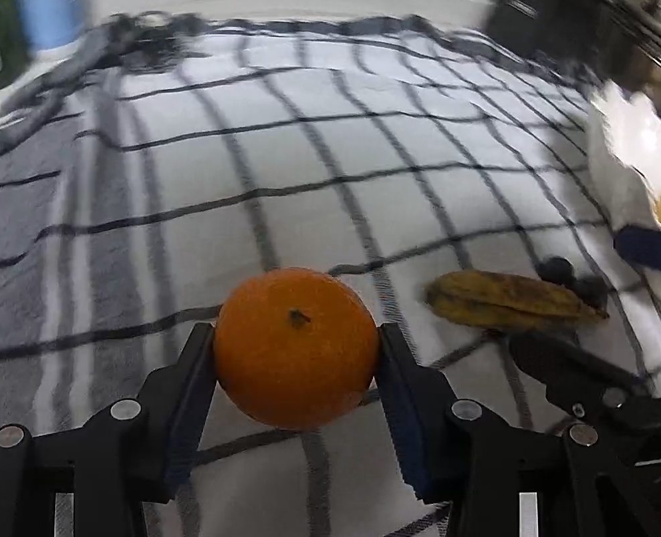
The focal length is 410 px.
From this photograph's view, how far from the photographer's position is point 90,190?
0.628ft

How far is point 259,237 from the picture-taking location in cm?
20.4

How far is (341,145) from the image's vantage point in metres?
0.259

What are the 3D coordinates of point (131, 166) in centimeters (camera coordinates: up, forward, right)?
(5.8, 21.5, -11.7)

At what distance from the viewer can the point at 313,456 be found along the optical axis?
0.147 meters

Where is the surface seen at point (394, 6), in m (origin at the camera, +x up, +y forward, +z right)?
(0.314, 0.420, 0.085)

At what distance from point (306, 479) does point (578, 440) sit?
0.340 ft

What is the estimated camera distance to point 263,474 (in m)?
0.139

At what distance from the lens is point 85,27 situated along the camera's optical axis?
0.283m

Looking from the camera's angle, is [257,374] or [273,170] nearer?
[257,374]

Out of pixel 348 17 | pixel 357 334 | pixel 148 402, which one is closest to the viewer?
pixel 148 402

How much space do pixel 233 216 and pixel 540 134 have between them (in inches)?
11.46

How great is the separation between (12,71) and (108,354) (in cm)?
28.7

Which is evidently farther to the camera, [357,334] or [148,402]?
[357,334]

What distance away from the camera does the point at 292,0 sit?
1.226 ft

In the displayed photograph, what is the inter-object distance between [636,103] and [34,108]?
536 millimetres

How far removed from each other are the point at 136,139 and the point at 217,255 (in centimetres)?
10.8

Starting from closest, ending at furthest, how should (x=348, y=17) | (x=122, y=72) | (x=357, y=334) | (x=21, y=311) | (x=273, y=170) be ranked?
(x=357, y=334) → (x=21, y=311) → (x=273, y=170) → (x=122, y=72) → (x=348, y=17)

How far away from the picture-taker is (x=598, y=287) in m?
0.199

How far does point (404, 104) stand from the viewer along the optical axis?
1.003ft

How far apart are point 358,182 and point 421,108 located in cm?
11.7

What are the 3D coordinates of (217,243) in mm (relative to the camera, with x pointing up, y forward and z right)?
(12, 196, -56)

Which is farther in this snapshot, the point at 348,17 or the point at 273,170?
the point at 348,17
